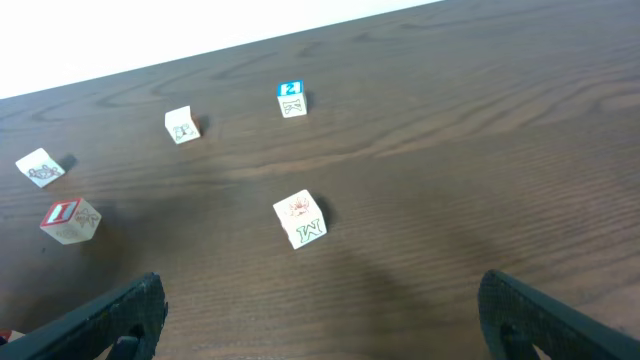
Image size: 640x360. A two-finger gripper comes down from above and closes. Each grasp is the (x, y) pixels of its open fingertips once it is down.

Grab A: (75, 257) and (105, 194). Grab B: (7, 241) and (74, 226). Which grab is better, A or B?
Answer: A

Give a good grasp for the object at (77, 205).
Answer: [[63, 251], [91, 203]]

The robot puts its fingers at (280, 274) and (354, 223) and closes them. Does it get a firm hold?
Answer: No

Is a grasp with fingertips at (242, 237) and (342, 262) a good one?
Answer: No

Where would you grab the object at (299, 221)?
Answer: [[273, 238], [329, 210]]

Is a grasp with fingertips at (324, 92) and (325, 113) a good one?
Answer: No

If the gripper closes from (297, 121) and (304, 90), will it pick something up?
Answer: Yes

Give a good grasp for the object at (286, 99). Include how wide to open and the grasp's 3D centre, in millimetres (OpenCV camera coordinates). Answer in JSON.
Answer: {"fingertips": [[269, 108], [320, 98]], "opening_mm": 63, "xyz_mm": [-27, -90, 393]}

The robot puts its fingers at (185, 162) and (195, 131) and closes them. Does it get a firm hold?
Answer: No

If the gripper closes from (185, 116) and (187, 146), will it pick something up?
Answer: Yes

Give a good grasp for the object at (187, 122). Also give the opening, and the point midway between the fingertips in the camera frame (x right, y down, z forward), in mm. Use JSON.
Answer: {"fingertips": [[168, 135], [204, 123]], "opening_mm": 45, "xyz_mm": [-159, -60, 394]}

